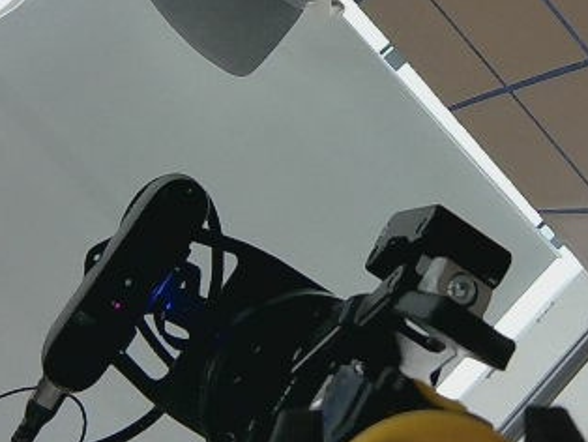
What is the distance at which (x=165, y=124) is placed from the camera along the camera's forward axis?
8.209 ft

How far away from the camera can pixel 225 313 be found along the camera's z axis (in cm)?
41.9

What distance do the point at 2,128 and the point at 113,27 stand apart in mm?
408

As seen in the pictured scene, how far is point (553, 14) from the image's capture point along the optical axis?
0.991 metres

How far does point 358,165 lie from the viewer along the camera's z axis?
103.13 inches

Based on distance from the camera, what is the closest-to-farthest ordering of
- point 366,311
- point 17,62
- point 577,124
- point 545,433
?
1. point 545,433
2. point 366,311
3. point 577,124
4. point 17,62

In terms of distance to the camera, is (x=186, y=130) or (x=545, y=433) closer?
(x=545, y=433)

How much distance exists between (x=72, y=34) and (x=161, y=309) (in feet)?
7.101

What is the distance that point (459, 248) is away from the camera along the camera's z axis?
15.30 inches

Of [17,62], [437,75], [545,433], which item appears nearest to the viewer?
[545,433]

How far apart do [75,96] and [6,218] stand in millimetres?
380

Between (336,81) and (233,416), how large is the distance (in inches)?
88.55

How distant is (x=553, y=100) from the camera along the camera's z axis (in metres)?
1.143

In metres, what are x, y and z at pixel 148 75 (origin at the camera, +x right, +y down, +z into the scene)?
(-0.412, -0.413, 2.484)

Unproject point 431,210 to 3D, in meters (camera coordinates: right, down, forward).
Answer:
(0.063, -0.005, 0.394)

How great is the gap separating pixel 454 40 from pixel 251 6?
112.3 centimetres

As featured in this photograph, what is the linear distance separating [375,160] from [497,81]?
1394 mm

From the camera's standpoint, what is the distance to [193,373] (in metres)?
0.419

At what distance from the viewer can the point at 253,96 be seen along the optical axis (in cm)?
254.6

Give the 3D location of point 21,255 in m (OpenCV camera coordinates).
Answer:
(-0.740, 0.091, 2.447)

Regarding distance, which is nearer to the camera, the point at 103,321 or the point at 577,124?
the point at 103,321

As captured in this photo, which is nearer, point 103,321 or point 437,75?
point 103,321

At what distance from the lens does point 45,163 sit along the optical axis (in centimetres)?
244.6
